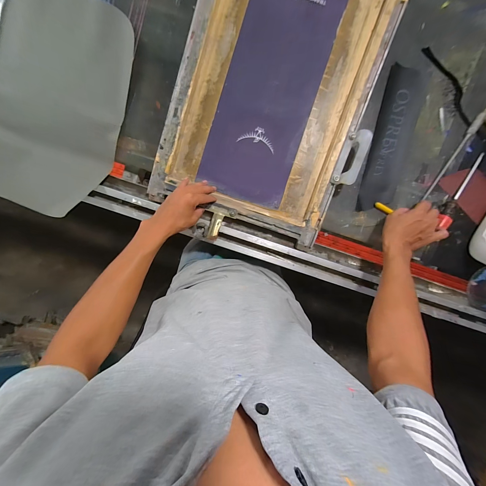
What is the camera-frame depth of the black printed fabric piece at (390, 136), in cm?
54.2
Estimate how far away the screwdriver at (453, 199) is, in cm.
52.7
